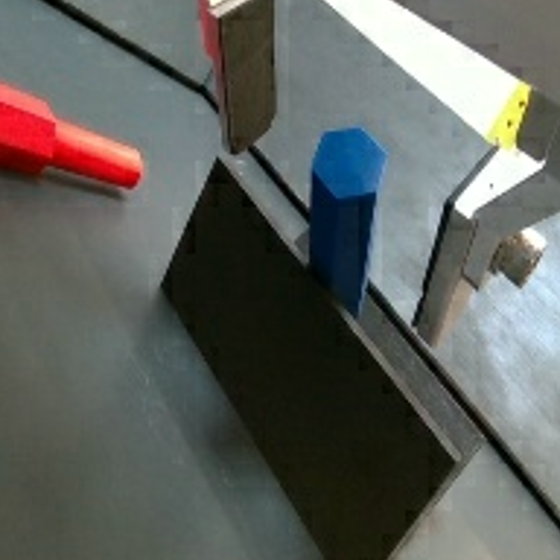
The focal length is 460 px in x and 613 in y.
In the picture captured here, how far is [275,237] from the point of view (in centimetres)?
16.3

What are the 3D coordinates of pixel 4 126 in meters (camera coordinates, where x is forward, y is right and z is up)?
(0.172, -0.100, 0.042)

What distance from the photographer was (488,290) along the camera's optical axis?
1.258ft

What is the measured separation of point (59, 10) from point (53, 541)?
14.84 inches

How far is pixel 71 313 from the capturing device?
0.150 m

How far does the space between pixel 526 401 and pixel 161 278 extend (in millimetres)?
285

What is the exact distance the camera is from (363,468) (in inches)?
5.47

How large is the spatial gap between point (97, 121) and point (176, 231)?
8.2cm

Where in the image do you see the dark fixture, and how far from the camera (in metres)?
(304, 409), 0.152 metres

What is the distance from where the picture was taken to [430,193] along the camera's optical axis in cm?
43.5

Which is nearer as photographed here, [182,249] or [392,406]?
[392,406]

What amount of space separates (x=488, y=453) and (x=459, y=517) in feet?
0.360

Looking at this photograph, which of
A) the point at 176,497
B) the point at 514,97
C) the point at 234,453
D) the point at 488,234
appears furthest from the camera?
the point at 514,97

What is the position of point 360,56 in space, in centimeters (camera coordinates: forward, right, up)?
(52.5, 9.2, 19.1)

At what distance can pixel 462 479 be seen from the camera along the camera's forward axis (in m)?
0.254

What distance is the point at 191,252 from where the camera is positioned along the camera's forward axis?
18.6cm

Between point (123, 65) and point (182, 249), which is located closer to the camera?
point (182, 249)

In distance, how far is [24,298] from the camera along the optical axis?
141mm
